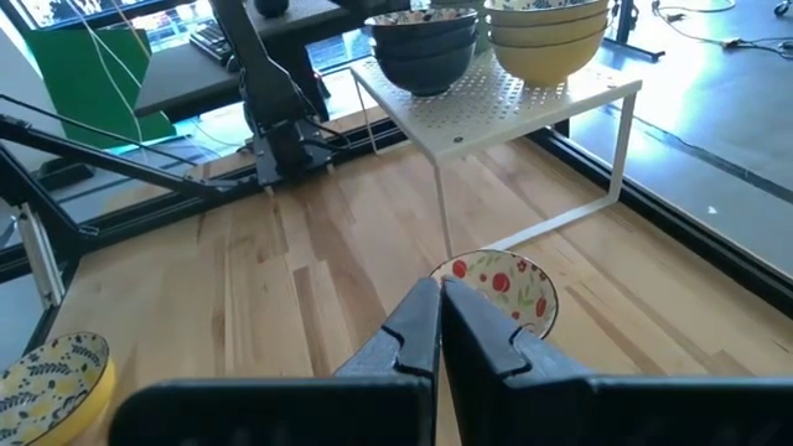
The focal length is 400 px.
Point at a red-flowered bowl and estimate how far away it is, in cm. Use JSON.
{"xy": [497, 271], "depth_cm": 40.3}
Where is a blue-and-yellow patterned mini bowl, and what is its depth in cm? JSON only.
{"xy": [58, 382], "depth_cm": 41.9}
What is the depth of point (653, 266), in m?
0.416
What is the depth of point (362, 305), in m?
0.451
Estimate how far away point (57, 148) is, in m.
0.539
